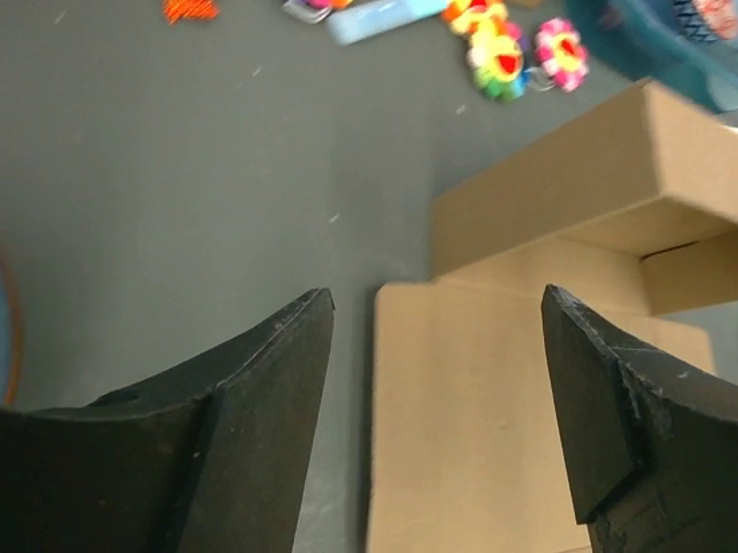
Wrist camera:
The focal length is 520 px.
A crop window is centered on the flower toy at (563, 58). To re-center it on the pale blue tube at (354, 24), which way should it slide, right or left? left
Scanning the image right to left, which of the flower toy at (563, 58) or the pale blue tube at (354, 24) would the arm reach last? the pale blue tube
